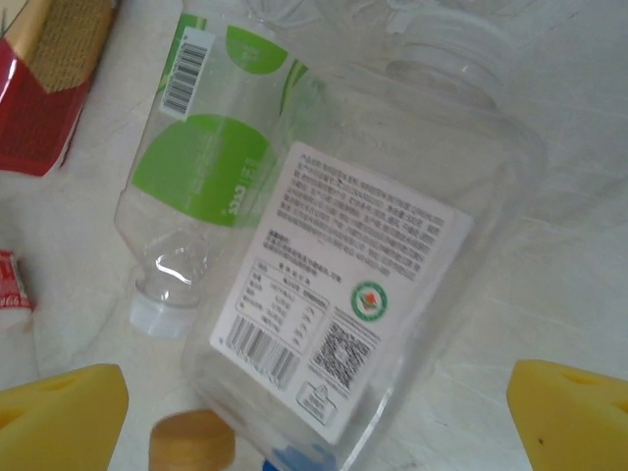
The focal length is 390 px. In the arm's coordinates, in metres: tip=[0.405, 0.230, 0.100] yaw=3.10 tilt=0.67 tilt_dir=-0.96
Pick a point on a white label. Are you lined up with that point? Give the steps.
White label: at (363, 265)
Spot straight below the gripper: (360, 351)
Gap right in the picture ≈ 0.002 m
Gap up in the picture ≈ 0.028 m
Picture right, in the arm's axes = (cos(yaw), sin(yaw)) = (cos(3.10), sin(3.10)) = (-0.999, 0.042)
Picture up, in the arm's axes = (-sin(yaw), cos(yaw)) = (-0.042, -0.999)
Move = gap right · picture right + gap up · picture up = 0.002 · (-0.999, 0.042) + 0.028 · (-0.042, -0.999) = (-0.003, -0.028) m
Goal = tip + move = (0.405, 0.230) + (-0.003, -0.028) = (0.402, 0.202) m
Distance to move = √((-0.003)² + (-0.028)²) = 0.028 m
Lined up (within 0.02 m)? 0.028 ≥ 0.02, so no
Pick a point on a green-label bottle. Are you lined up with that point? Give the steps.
Green-label bottle: at (211, 167)
Spot straight below the gripper: (360, 351)
Gap right in the picture ≈ -0.057 m
Gap up in the picture ≈ 0.066 m
Picture right, in the arm's axes = (cos(yaw), sin(yaw)) = (cos(3.10), sin(3.10)) = (-0.999, 0.042)
Picture up, in the arm's axes = (-sin(yaw), cos(yaw)) = (-0.042, -0.999)
Move = gap right · picture right + gap up · picture up = -0.057 · (-0.999, 0.042) + 0.066 · (-0.042, -0.999) = (0.054, -0.068) m
Goal = tip + move = (0.405, 0.230) + (0.054, -0.068) = (0.459, 0.162) m
Distance to move = √(0.054² + (-0.068)²) = 0.087 m
Lined up (within 0.02 m)? 0.087 ≥ 0.02, so no
